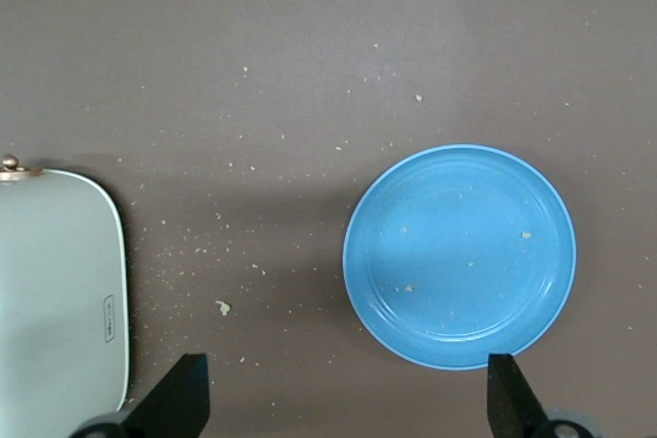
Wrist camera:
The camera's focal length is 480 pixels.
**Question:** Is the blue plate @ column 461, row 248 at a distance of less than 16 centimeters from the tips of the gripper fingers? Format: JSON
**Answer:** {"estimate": false}

